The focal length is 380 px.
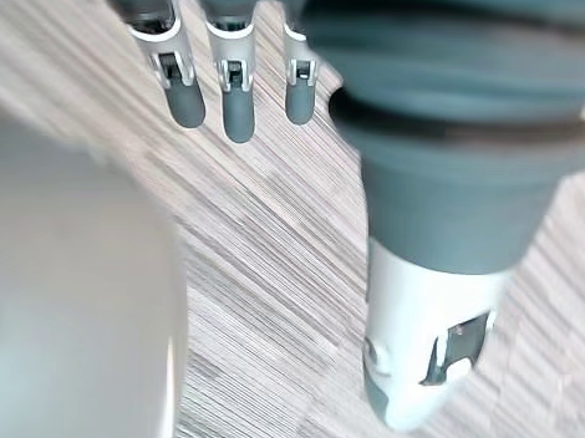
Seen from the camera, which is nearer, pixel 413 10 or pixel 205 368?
pixel 413 10

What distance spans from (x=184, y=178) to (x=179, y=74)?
0.421 meters

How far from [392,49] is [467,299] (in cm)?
5.3

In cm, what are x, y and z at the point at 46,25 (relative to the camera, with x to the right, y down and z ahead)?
(-32.2, -25.3, 48.6)

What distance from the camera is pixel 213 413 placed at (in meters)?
0.556

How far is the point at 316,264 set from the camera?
2.138 ft

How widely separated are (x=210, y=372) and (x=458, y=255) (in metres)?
0.555

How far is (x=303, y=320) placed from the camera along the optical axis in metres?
0.636

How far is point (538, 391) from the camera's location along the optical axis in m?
0.918

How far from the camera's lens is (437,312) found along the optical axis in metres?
0.083

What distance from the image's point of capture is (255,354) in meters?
0.592

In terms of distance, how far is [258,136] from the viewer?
0.617m

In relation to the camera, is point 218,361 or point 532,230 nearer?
point 532,230

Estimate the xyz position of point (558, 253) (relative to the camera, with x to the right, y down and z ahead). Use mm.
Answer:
(718, 92, 1015)

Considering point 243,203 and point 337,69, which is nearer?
point 337,69

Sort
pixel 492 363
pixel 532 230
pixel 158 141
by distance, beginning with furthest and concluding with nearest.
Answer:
1. pixel 492 363
2. pixel 158 141
3. pixel 532 230

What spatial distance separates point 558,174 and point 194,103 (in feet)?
0.477

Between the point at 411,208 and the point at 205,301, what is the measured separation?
20.84 inches

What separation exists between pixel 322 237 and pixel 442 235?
0.600m

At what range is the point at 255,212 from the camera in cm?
60.8

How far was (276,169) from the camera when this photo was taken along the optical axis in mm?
631

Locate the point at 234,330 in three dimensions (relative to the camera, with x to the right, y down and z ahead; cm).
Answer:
(-8.8, 16.9, 57.7)

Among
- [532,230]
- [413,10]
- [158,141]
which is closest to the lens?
[413,10]
